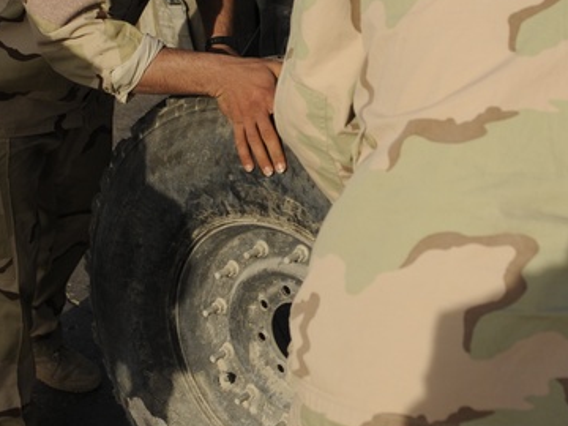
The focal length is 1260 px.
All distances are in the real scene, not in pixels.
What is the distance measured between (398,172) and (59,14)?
1031mm

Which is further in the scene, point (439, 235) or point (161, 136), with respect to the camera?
point (161, 136)

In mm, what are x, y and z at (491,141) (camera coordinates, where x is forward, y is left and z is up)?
(1510, -251, 87)

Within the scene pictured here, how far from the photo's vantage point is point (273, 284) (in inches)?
101

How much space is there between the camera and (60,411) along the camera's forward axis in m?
3.46

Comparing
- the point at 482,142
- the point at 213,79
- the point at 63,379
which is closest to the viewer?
the point at 482,142

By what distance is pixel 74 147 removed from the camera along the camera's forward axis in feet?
10.2

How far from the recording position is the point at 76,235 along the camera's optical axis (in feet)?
10.7

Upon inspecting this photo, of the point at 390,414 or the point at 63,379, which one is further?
the point at 63,379

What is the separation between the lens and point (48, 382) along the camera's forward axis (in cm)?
352

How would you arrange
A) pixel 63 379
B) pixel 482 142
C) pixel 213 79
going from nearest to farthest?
pixel 482 142 < pixel 213 79 < pixel 63 379

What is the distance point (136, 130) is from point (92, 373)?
112 centimetres

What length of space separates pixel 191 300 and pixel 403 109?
1189mm

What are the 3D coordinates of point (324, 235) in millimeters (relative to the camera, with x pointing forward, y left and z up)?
(1689, -54, -30)

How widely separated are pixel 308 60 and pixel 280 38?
159 cm

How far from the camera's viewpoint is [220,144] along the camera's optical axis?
2.43m

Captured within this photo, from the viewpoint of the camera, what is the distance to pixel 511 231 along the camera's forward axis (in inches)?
59.3

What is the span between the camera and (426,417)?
1589mm

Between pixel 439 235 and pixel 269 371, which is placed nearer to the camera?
pixel 439 235

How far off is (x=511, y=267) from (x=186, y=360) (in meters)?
1.33

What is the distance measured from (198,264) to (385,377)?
109cm

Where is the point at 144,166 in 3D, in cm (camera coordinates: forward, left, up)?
(254, 27, 9)

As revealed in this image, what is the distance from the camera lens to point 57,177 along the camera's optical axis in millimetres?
3127
